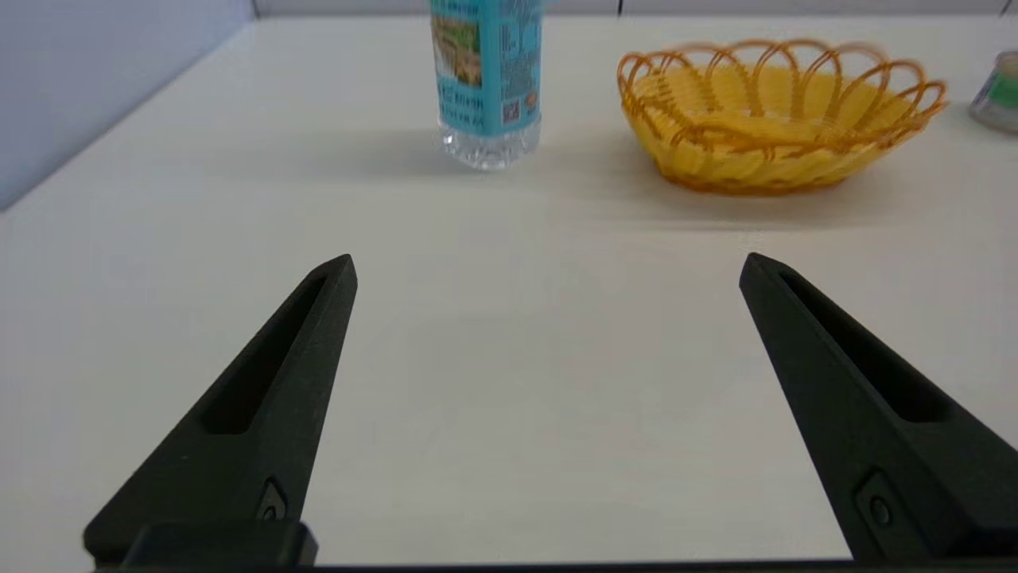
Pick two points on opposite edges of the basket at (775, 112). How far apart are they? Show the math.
True size ≈ 16.3 cm
Edges: (627, 119), (935, 114)
Size in pixels = √((935 − 627)² + (119 − 114)²) = 308 px
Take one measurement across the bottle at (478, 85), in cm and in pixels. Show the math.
True size ≈ 6.1 cm
Edges: (437, 85), (540, 85)
Size in pixels = 540 − 437 = 103 px
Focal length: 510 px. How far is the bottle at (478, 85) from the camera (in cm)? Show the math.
Depth = focal length × true size / size in pixels = 510 × 6.1 / 103 = 30.2 cm
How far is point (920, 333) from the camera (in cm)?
22.8
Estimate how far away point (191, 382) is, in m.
0.21
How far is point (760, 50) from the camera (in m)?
0.47
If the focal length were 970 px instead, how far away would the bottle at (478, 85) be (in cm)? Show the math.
Depth = focal length × true size / size in pixels = 970 × 6.1 / 103 = 57.4 cm
